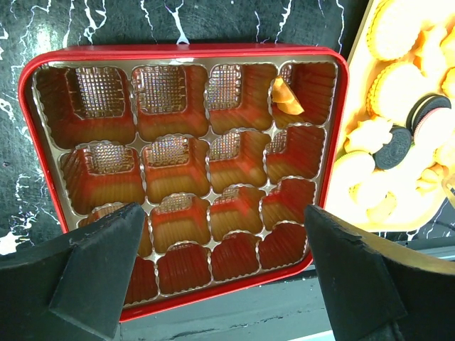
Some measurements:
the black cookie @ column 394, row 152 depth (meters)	0.279
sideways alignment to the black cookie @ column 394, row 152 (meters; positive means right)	0.169
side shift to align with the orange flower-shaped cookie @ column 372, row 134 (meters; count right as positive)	0.132
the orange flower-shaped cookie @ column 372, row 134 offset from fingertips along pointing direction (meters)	0.109
